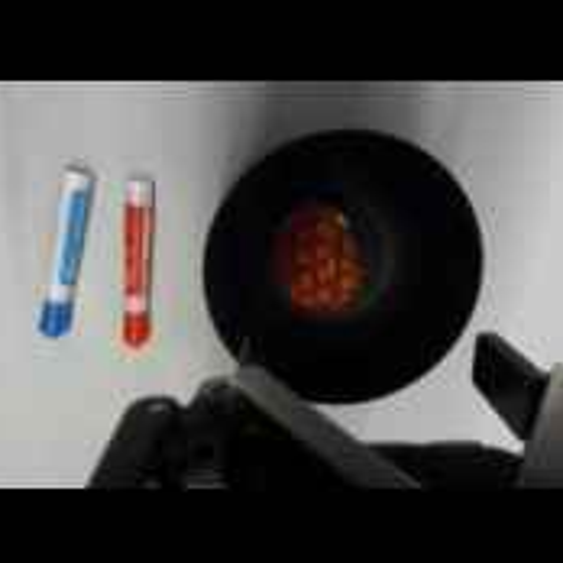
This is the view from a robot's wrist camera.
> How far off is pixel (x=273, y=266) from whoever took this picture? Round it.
29 cm.
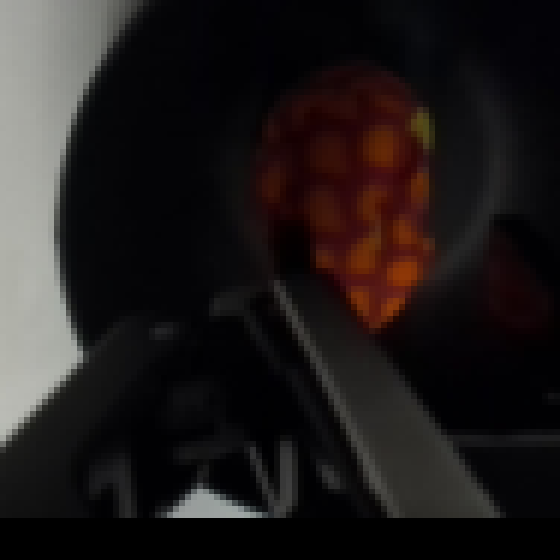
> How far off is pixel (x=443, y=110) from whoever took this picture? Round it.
23 cm.
